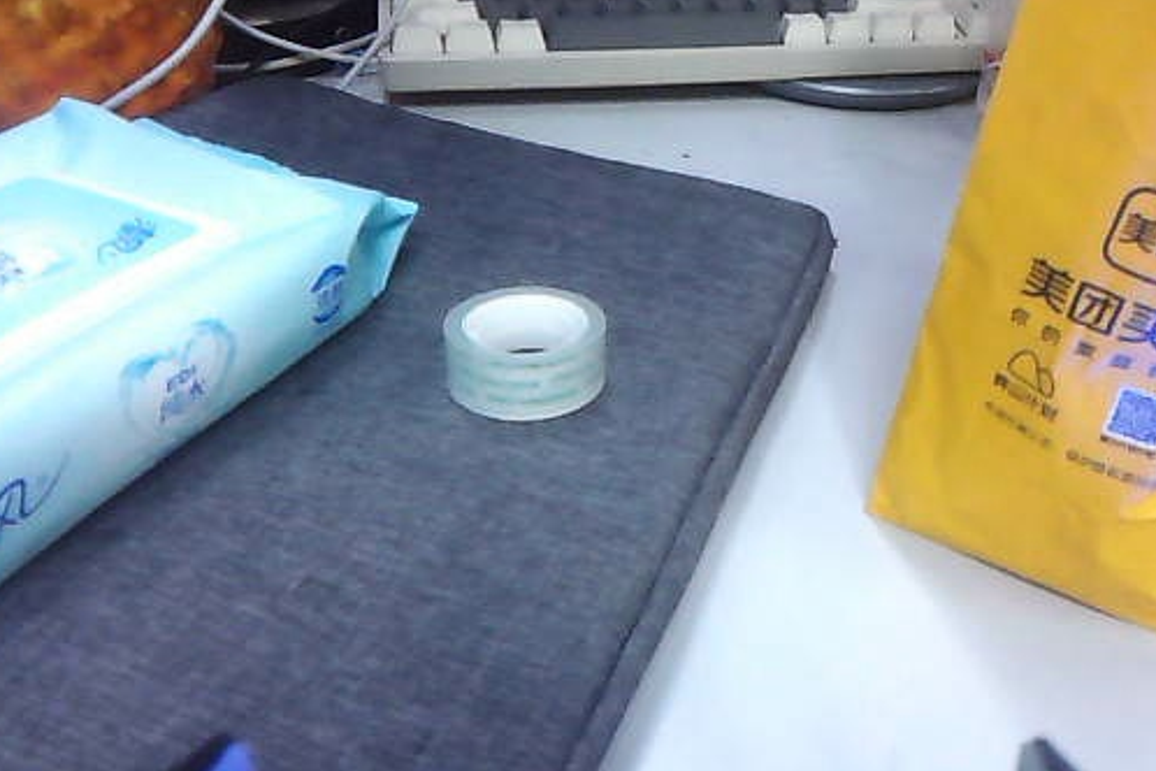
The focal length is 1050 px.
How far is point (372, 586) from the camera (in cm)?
24.5
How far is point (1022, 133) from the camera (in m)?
0.236
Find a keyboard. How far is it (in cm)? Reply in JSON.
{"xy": [548, 3], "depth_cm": 53.6}
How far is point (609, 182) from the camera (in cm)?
41.4
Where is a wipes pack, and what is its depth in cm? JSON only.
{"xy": [156, 270], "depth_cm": 27.4}
